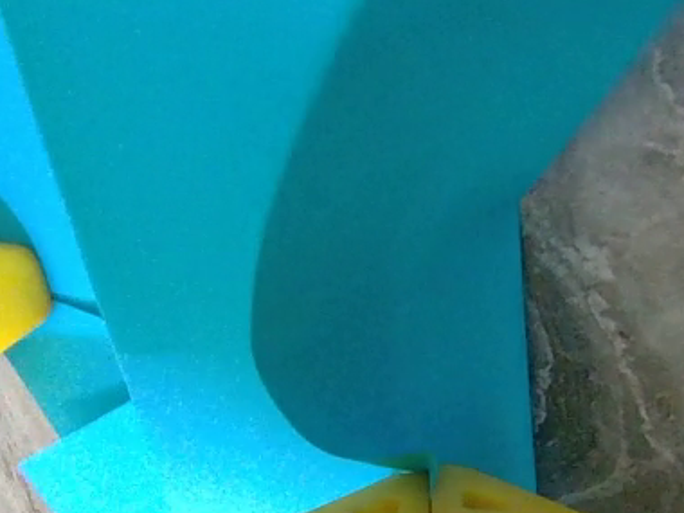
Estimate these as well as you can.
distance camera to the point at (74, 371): 6.1 inches
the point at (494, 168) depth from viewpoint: 3.4 inches
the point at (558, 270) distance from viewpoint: 3.6 inches
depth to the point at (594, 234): 3.4 inches
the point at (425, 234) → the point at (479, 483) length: 1.2 inches
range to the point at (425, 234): 3.4 inches
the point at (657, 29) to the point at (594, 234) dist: 1.0 inches
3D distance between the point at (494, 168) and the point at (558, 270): 0.7 inches
